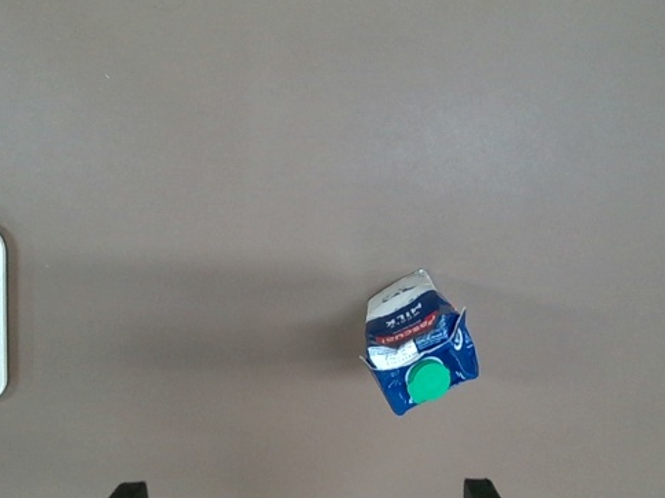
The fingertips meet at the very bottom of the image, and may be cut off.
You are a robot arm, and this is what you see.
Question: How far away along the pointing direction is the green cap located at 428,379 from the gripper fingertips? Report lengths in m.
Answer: approx. 0.231 m

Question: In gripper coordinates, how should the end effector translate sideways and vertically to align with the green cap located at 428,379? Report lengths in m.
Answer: 0.077 m to the right / 0.030 m down

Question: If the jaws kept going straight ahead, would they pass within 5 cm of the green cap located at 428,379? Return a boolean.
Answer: false

